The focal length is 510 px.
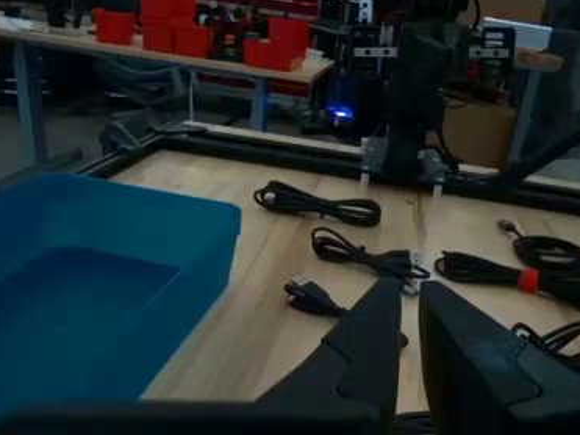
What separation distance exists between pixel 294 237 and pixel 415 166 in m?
0.263

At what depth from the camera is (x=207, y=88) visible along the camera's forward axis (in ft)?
13.002

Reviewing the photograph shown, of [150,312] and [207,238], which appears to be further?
[207,238]

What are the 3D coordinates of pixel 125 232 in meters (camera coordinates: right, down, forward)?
(-0.146, 0.014, 0.489)

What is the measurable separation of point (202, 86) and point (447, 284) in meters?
3.708

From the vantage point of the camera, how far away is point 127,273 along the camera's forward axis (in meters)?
0.471

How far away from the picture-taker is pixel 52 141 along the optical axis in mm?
3478

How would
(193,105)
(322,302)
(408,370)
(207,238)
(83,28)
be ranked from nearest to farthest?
(408,370) < (322,302) < (207,238) < (83,28) < (193,105)

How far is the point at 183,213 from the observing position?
46.6 cm

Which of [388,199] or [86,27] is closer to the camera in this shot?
[388,199]

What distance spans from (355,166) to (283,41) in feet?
5.266

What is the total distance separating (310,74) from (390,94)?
1.568 metres

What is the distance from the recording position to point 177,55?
2311 millimetres

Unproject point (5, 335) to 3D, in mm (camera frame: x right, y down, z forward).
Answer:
(-195, 82, 384)

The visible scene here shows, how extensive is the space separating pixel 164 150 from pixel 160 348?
50.1 centimetres

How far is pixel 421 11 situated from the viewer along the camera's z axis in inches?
22.07

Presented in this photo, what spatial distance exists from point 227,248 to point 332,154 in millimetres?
415

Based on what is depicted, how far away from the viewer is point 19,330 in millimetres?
388

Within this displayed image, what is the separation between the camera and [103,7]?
2550 millimetres

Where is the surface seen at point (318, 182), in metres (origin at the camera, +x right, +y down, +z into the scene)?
(0.043, -0.051, 0.736)

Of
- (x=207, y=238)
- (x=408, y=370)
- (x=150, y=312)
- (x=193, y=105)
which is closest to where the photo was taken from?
(x=150, y=312)

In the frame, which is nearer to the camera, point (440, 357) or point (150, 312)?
point (440, 357)

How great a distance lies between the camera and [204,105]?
3.989 metres
